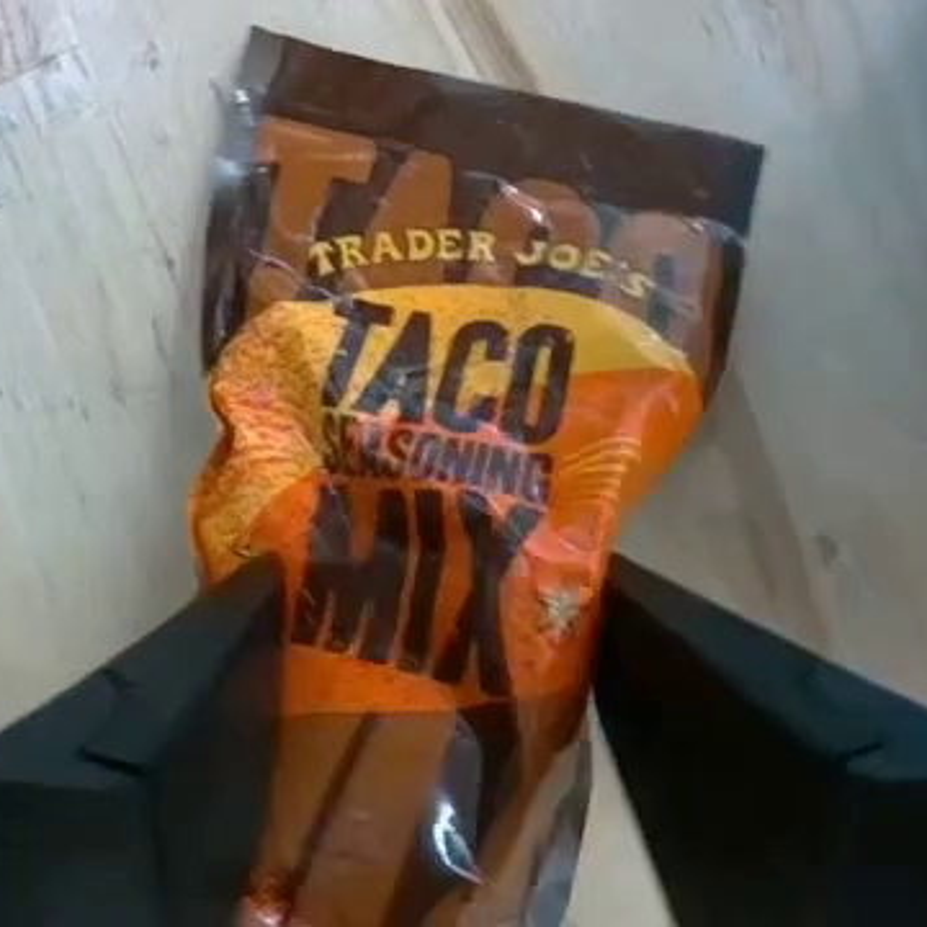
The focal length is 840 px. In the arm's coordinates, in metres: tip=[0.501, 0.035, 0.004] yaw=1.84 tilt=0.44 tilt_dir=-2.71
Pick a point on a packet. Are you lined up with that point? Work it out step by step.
Packet: pixel (480, 235)
Going straight down, the gripper lands at: (453, 601)
Error right in the image ≈ 0.003 m
Error up in the image ≈ 0.045 m
Image right, in the arm's axes = (cos(yaw), sin(yaw)) = (cos(1.84), sin(1.84)) = (-0.266, 0.964)
Image up, in the arm's axes = (-sin(yaw), cos(yaw)) = (-0.964, -0.266)
Move = error right × image right + error up × image up = 0.003 × (-0.266, 0.964) + 0.045 × (-0.964, -0.266) = (-0.044, -0.009) m
New position = tip + move = (0.501, 0.035) + (-0.044, -0.009) = (0.457, 0.026) m
Length of the move = √((-0.044)² + (-0.009)²) = 0.045 m
Lined up (within 0.02 m)? 0.045 ≥ 0.02, so no
